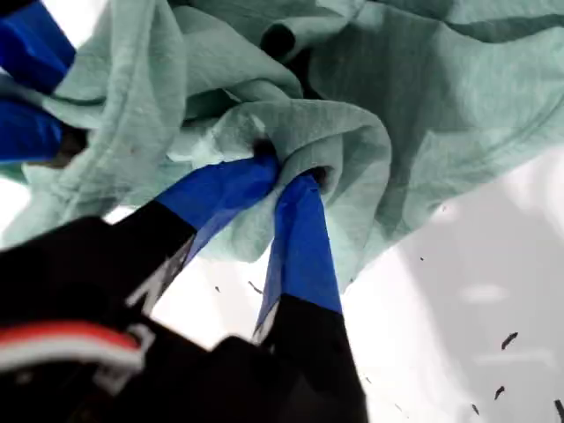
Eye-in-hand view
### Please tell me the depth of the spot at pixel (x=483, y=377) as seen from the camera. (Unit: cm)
It's roughly 23.9 centimetres from the lens.

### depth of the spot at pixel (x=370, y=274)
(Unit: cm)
The camera is 24.7 centimetres from the spot at pixel (x=370, y=274).

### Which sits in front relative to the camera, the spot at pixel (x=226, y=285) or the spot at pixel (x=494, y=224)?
The spot at pixel (x=494, y=224) sits closer.

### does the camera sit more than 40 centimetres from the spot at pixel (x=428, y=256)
No

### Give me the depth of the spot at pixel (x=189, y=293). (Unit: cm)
Looks like 33.7 centimetres.

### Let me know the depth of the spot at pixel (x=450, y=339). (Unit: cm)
The depth is 23.9 centimetres.

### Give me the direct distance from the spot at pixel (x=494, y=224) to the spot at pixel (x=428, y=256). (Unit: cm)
Close to 3.7 centimetres.

